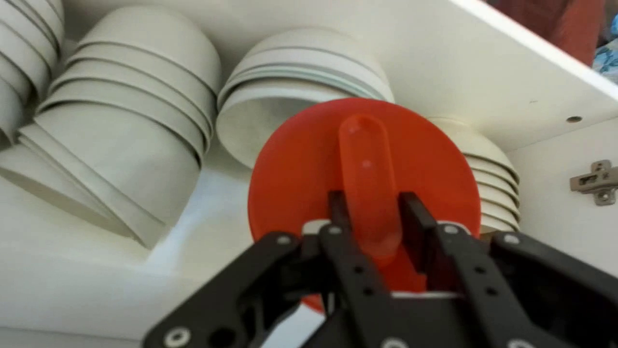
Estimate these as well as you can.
[request] What depth does the camera see the metal hinge at (598, 184) at?
[reply] 373 millimeters.
[request] the depth at point (126, 299)?
[reply] 384 millimeters.
[request] What depth does the camera see the round red lid at (299, 164) at?
[reply] 173 millimeters.
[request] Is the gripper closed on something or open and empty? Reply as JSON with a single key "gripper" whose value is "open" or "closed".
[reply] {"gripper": "closed"}
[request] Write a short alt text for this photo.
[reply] A black robotic gripper holds a round red object with a raised bar in front of a white cupboard stacked with pale cups or bowls.
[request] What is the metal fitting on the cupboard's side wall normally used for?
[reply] It joins a door to the cupboard so that the door can swing open and shut.
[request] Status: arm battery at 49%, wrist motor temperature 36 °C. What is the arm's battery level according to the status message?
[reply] 49%
